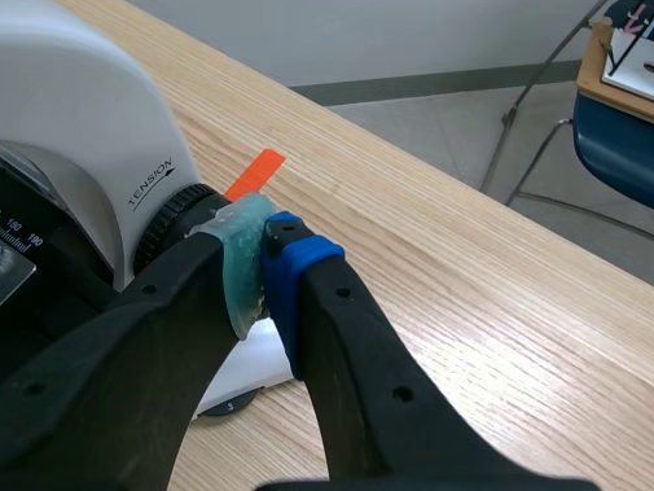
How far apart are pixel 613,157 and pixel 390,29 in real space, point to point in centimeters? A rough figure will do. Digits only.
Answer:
59
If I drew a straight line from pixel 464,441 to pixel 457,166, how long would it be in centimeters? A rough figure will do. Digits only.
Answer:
135
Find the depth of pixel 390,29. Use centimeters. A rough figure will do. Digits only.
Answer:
118
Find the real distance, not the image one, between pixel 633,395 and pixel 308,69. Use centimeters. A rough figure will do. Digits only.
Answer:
107
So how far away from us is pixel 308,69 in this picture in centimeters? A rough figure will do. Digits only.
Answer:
124
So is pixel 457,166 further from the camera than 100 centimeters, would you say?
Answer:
Yes.
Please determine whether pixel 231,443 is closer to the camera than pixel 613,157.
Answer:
Yes.
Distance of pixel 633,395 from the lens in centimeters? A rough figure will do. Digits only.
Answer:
36
